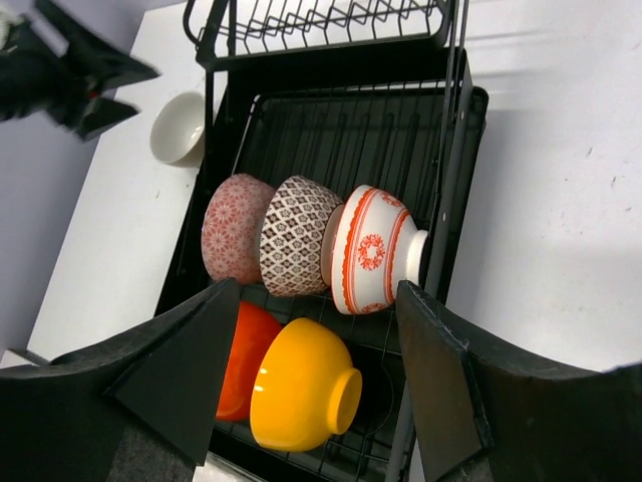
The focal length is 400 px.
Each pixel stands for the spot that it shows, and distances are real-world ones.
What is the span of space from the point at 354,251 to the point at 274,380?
4.49 inches

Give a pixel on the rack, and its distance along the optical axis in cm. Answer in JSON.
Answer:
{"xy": [456, 201], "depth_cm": 36.6}

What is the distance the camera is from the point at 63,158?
756 mm

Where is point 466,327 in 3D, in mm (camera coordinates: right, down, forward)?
(33, 22, 95)

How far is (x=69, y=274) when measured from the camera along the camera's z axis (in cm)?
69.7

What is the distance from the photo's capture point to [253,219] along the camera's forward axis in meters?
0.36

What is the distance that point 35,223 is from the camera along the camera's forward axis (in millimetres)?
728

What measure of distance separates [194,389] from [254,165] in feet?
1.44

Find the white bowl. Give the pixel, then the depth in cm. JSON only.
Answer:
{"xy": [181, 128], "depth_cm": 61.2}

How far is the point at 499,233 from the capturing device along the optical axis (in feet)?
1.29

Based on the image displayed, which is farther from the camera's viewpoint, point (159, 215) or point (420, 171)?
point (159, 215)

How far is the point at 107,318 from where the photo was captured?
0.62 m

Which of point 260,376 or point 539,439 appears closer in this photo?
point 539,439

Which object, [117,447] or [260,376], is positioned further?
[260,376]

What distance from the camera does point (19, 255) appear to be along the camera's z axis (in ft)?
2.33

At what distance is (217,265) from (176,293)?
0.354ft

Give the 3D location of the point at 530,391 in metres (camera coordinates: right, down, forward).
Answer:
(0.024, 0.018, 0.047)

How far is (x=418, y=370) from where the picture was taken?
0.352ft

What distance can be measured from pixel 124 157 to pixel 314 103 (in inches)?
16.20
